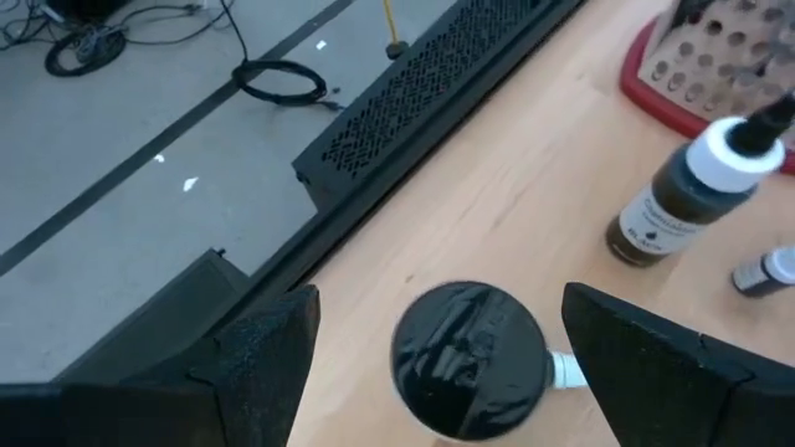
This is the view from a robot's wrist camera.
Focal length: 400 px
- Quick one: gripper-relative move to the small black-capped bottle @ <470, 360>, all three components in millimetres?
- 9 millimetres to the right; 18 millimetres down; 4 millimetres back
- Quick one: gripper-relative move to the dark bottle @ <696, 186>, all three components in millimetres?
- 114 millimetres to the right; 14 millimetres up; 68 millimetres forward
